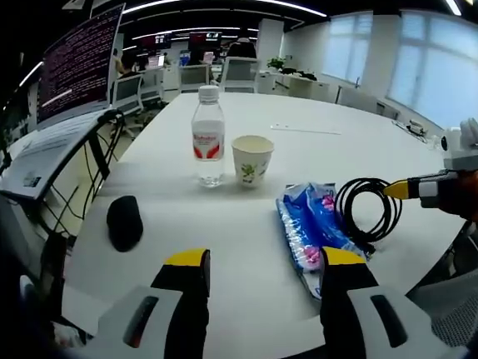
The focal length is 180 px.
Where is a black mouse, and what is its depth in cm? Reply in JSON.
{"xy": [123, 220], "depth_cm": 19.8}
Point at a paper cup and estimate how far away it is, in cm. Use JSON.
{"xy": [246, 158], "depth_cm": 28.6}
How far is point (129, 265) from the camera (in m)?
0.163
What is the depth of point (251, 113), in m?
0.694
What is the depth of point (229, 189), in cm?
32.0
